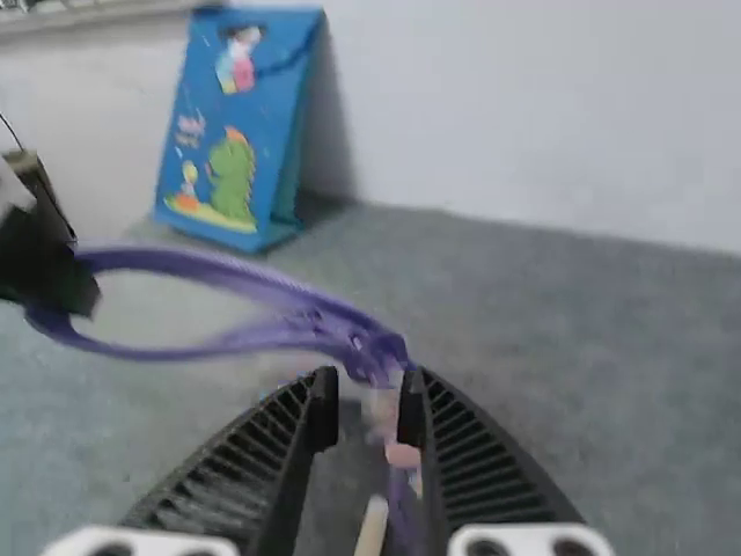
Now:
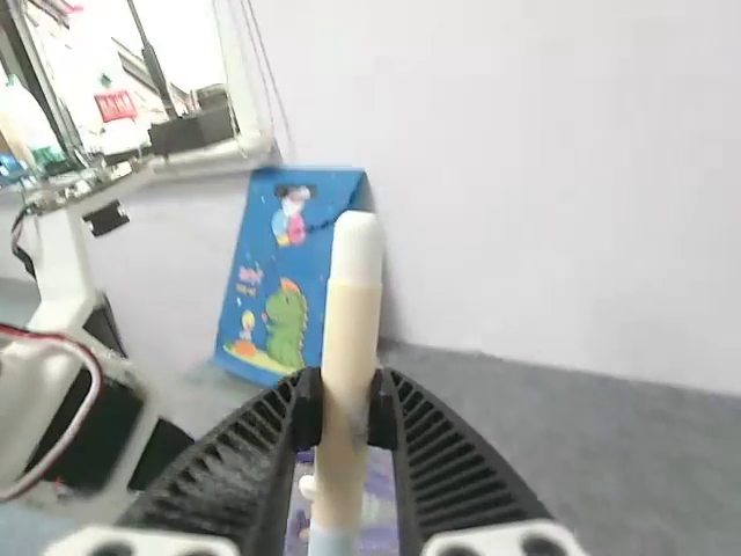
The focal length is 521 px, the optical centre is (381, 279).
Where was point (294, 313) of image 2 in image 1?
[240, 164]
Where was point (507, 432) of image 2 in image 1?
[458, 288]
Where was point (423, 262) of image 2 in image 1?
[382, 115]
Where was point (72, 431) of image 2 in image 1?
out of view
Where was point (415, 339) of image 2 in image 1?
[370, 203]
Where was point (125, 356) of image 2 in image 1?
[65, 223]
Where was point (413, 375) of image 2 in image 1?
[367, 237]
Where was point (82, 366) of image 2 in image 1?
out of view
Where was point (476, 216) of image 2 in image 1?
[442, 60]
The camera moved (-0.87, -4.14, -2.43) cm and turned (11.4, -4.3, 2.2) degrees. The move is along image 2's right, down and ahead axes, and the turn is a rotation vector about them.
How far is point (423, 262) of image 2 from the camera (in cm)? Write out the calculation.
In image 1: (382, 115)
Lens distortion: small
Corrected for the turn = (382, 115) rotated by (-11.4, 4.3, -2.2) degrees = (416, 223)
Parallax in y = 223 - 262 = -39 px
Pixels from centre = 223 - 279 = -56 px
Depth = (focal length * move down - pixels from centre * move ahead) / parallax = (521 * (-4.14) - (-56) * (-2.43)) / (-39) = (-2156.94 - 136.08) / (-39) = -2293.02 / (-39) = 58.8 cm
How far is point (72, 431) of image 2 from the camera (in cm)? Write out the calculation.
In image 1: out of view, so can't triangulate
Depth by eye ≈ 15.6 cm
